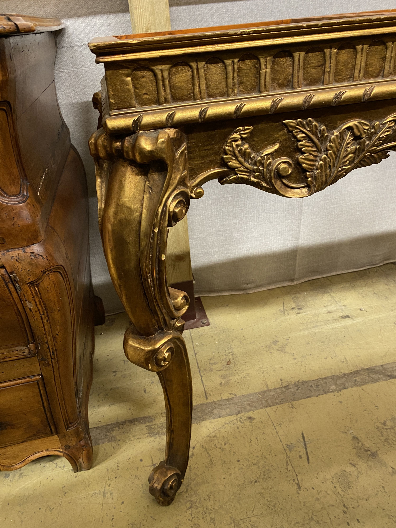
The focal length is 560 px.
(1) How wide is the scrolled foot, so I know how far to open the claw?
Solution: 5.6cm.
